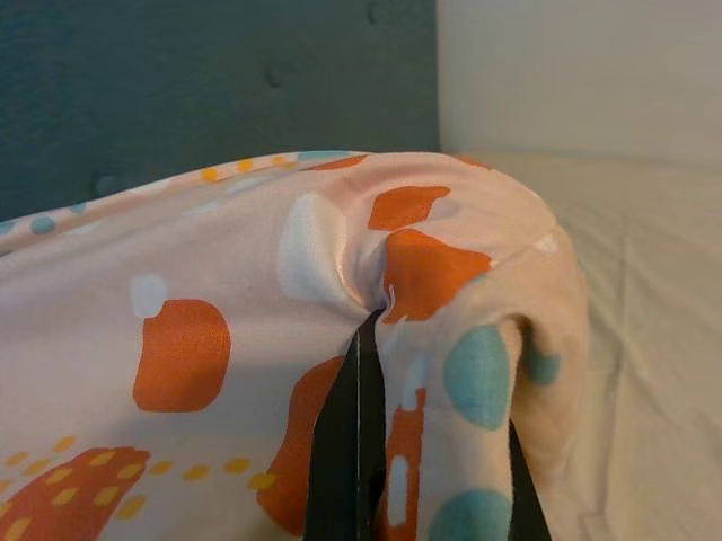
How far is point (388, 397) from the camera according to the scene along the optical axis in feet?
0.241

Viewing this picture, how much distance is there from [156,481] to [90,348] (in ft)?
0.152

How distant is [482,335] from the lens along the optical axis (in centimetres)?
6.3

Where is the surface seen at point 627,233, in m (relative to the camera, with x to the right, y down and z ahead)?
(0.349, -0.041, 0.597)

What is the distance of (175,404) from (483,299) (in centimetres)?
9.0

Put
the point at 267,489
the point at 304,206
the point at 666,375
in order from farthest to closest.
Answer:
the point at 666,375
the point at 304,206
the point at 267,489

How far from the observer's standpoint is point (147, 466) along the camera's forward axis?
0.362 feet

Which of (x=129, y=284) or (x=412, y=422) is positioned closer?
(x=412, y=422)

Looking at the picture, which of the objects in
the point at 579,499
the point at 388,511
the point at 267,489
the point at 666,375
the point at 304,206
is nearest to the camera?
the point at 388,511

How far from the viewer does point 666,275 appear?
0.526 meters

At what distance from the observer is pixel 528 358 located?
0.072m

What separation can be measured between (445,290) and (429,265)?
0.010m

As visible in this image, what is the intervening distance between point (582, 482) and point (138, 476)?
346 mm

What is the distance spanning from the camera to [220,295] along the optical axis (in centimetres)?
12.4

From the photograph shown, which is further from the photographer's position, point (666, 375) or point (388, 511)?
point (666, 375)

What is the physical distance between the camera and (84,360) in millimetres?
129

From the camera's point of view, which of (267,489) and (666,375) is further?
(666,375)

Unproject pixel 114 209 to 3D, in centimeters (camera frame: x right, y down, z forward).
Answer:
(-7.8, -1.8, 14.3)

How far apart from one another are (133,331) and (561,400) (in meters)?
0.111

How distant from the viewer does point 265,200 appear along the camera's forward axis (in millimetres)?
127

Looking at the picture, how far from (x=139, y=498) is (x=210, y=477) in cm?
1.7

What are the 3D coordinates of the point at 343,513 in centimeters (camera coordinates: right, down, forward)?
(-0.2, 3.3, 6.1)

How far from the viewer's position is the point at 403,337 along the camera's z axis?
7.6 cm
